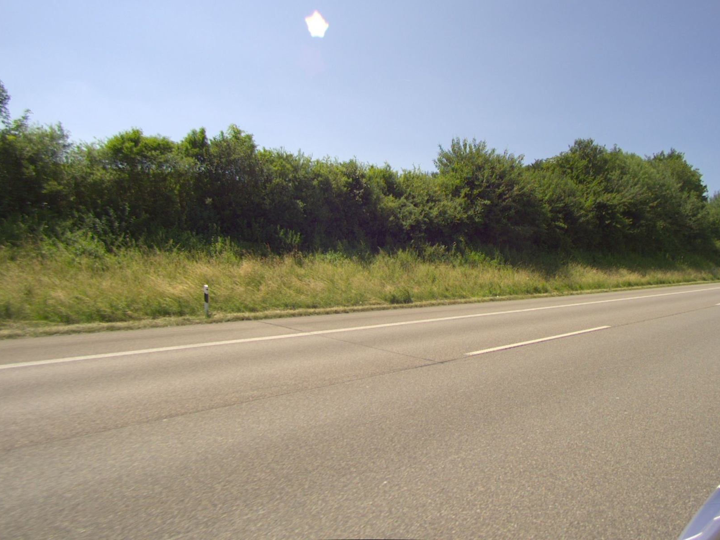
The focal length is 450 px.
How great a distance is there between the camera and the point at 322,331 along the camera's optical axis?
33.9ft

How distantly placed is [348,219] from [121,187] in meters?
11.2

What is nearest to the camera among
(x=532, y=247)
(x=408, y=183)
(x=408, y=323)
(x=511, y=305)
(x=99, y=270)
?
(x=408, y=323)

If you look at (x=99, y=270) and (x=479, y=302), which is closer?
(x=99, y=270)

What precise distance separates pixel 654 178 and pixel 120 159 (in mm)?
66665

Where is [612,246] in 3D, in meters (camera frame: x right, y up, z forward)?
(27.99, 2.50, 48.61)

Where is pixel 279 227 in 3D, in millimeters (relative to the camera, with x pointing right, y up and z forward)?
(-3704, 1885, 20678)

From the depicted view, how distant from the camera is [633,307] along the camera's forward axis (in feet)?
54.4

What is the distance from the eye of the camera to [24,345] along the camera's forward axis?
8.67 m

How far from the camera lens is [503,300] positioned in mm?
19932

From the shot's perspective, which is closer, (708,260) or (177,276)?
(177,276)

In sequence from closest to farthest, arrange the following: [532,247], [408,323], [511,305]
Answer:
[408,323] → [511,305] → [532,247]

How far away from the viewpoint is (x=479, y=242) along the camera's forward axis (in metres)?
31.8

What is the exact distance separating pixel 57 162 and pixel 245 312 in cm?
1013

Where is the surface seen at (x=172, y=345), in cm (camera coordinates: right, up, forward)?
(-353, -137, 855)

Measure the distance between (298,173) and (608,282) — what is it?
83.8ft

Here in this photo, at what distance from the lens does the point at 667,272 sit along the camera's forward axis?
139ft

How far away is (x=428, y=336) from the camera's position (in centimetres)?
966

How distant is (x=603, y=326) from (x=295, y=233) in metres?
13.6

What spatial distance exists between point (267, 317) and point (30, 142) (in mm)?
11496

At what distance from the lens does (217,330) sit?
10619mm

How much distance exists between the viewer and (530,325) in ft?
37.9

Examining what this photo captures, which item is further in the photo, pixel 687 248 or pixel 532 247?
pixel 687 248
